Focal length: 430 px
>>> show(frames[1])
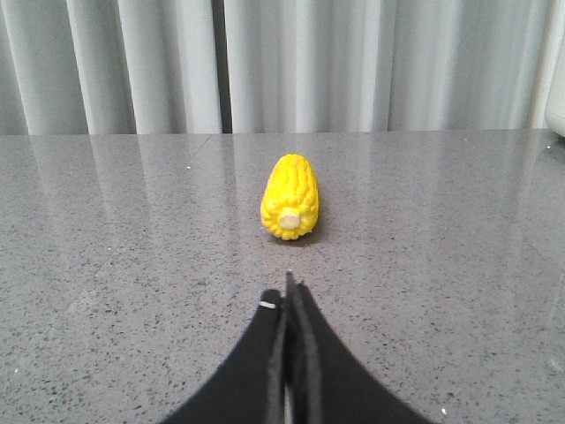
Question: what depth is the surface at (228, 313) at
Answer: Roughly 28.2 cm.

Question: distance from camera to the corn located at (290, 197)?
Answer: 35.8 cm, roughly.

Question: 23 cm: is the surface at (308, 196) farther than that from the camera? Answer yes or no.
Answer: yes

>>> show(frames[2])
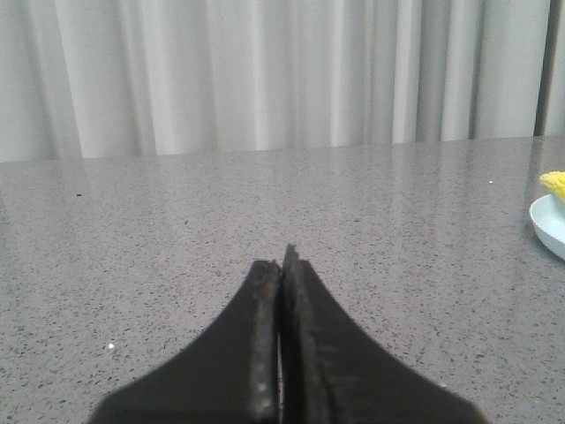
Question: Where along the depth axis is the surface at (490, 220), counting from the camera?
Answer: It's about 42.2 cm away.

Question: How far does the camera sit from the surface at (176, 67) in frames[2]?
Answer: About 70.5 cm from the camera.

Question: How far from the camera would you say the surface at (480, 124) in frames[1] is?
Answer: The camera is 76.0 cm from the surface at (480, 124) in frames[1].

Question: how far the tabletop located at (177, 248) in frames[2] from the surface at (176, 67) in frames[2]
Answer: About 41.1 cm apart.

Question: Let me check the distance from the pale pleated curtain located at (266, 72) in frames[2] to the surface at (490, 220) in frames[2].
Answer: Around 42.9 cm.

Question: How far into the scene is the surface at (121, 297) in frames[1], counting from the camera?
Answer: Looks like 30.2 cm.

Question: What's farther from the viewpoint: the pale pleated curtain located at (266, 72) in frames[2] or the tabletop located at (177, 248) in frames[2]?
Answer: It's the pale pleated curtain.

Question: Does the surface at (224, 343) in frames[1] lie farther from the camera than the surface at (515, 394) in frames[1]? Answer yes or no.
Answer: yes

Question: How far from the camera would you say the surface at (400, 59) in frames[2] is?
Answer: The depth is 71.9 cm.

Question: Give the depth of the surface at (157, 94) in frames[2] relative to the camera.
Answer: I'd estimate 71.7 cm.

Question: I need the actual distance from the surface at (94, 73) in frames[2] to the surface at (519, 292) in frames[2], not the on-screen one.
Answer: 67.5 cm

